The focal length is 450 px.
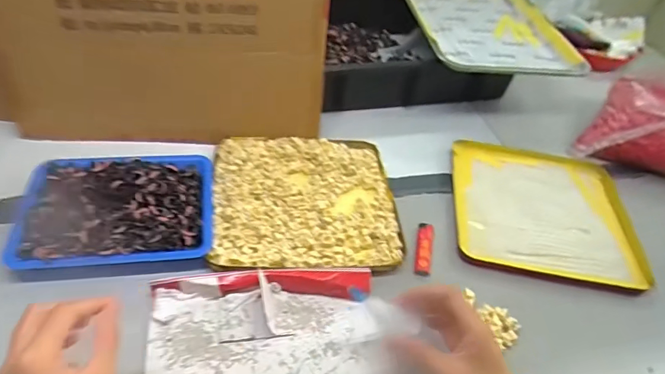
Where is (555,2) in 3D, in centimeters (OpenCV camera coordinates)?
(49.0, -40.5, 103.1)

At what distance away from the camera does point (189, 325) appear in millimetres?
445

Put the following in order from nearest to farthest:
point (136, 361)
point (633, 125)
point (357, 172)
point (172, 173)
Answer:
point (136, 361)
point (172, 173)
point (357, 172)
point (633, 125)

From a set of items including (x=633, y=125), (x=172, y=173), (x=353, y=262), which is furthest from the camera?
(x=633, y=125)

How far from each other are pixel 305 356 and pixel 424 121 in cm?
49.8

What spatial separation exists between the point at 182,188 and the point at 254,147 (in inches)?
4.87

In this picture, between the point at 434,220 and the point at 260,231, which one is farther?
the point at 434,220

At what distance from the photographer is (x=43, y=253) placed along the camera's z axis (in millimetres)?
456

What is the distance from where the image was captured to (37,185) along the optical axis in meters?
0.519

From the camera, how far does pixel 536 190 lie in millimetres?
646

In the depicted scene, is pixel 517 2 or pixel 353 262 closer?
pixel 353 262

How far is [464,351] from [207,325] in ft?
0.829

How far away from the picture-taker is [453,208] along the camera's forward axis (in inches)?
23.51

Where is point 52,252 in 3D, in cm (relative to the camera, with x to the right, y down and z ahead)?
(-29.8, 7.0, 45.7)

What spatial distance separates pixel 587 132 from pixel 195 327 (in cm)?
66.3

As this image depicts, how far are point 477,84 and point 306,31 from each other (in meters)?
0.357

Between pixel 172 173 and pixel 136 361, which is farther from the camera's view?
pixel 172 173

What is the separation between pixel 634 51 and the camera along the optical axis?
90.2cm

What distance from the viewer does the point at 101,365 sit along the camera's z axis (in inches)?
11.87

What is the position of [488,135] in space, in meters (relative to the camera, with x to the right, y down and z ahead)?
(0.265, -0.086, 0.778)

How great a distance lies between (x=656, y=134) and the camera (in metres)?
0.707

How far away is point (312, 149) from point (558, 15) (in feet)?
2.192

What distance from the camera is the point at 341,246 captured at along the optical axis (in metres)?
0.537
